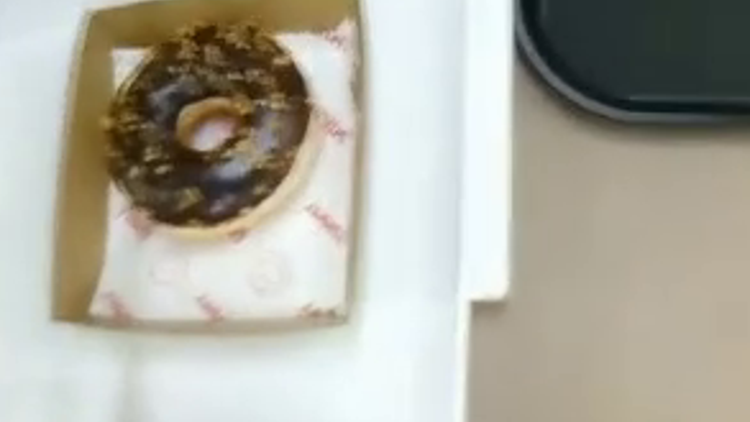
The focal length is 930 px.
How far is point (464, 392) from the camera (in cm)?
35.2
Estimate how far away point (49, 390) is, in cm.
40.7
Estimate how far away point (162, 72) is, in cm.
39.7
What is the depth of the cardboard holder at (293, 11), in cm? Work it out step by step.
Physical size: about 13.2 cm
Opposite edges: (62, 162), (364, 162)
Apparent size = 364 - 62 = 302 px
Depth = focal length * physical size / apparent size = 930 * 13.2 / 302 = 40.6 cm
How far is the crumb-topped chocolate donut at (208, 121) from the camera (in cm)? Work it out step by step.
Physical size: about 9.1 cm
Opposite edges: (142, 209), (278, 43)
Apparent size = sqrt((278 - 142)^2 + (209 - 43)^2) = 215 px
Depth = focal length * physical size / apparent size = 930 * 9.1 / 215 = 39.4 cm
